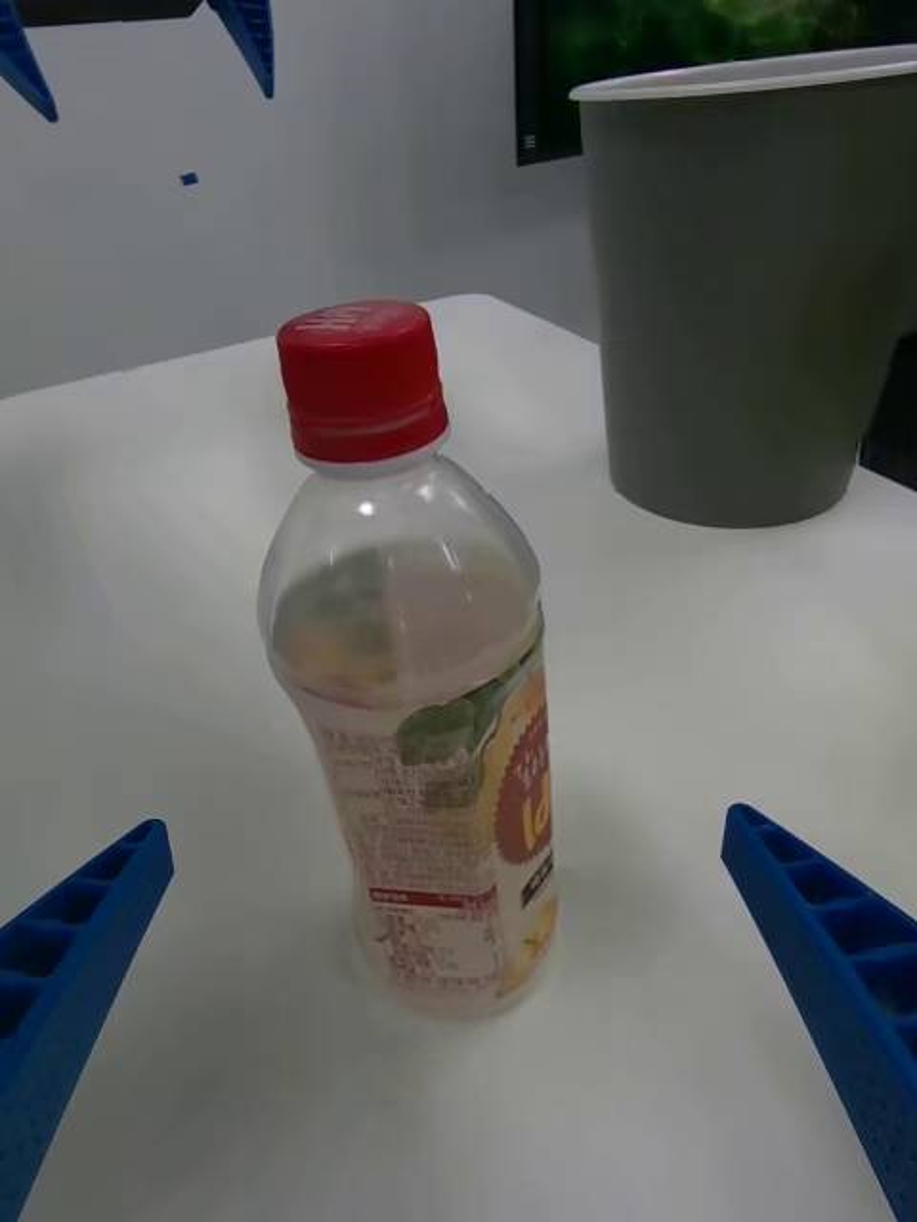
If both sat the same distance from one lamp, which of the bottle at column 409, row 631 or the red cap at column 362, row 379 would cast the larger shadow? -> The bottle.
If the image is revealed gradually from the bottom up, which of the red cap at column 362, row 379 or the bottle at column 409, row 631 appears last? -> The red cap.
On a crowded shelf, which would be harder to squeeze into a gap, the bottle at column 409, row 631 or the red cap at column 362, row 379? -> The bottle.
